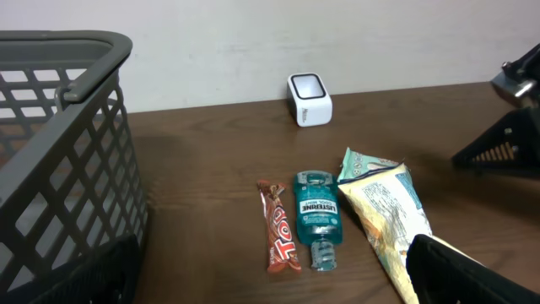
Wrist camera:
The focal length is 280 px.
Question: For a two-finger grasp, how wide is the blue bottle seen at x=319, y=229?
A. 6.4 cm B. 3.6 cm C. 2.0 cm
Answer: A

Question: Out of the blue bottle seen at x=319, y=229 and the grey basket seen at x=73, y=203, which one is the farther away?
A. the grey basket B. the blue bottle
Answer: B

